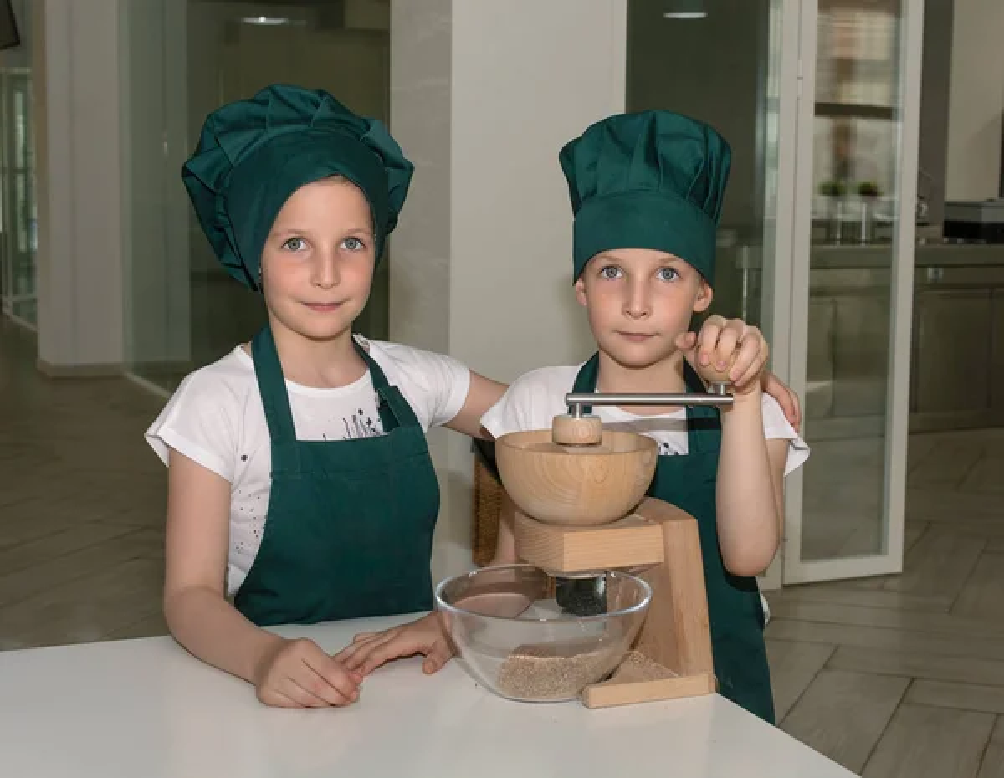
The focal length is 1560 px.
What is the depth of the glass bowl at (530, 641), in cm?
130.0
